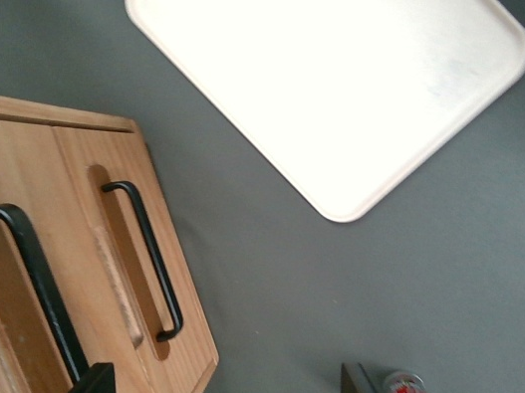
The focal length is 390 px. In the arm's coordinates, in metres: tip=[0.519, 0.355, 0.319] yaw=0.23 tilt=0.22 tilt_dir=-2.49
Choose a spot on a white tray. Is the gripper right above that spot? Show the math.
White tray: pixel (348, 90)
Spot straight below the gripper: (296, 223)
Gap right in the image ~ 0.058 m
Gap up in the image ~ 0.154 m
Image right, in the arm's axes = (cos(yaw), sin(yaw)) = (cos(0.23), sin(0.23)) = (0.974, 0.228)
Image up, in the arm's axes = (-sin(yaw), cos(yaw)) = (-0.228, 0.974)
Move = gap right * image right + gap up * image up = 0.058 * (0.974, 0.228) + 0.154 * (-0.228, 0.974) = (0.021, 0.163) m
Goal = tip + move = (0.519, 0.355) + (0.021, 0.163) = (0.540, 0.518) m
Distance to move = sqrt(0.021**2 + 0.163**2) = 0.164 m
Lined up (within 0.02 m)? 0.164 >= 0.02, so no
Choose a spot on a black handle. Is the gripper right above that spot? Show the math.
Black handle: pixel (127, 186)
Spot straight below the gripper: (296, 223)
Gap right in the image ~ -0.154 m
Gap up in the image ~ 0.058 m
Image right, in the arm's axes = (cos(yaw), sin(yaw)) = (cos(0.23), sin(0.23)) = (0.974, 0.228)
Image up, in the arm's axes = (-sin(yaw), cos(yaw)) = (-0.228, 0.974)
Move = gap right * image right + gap up * image up = -0.154 * (0.974, 0.228) + 0.058 * (-0.228, 0.974) = (-0.163, 0.021) m
Goal = tip + move = (0.519, 0.355) + (-0.163, 0.021) = (0.356, 0.376) m
Distance to move = sqrt((-0.163)**2 + 0.021**2) = 0.164 m
Lined up (within 0.02 m)? 0.164 >= 0.02, so no
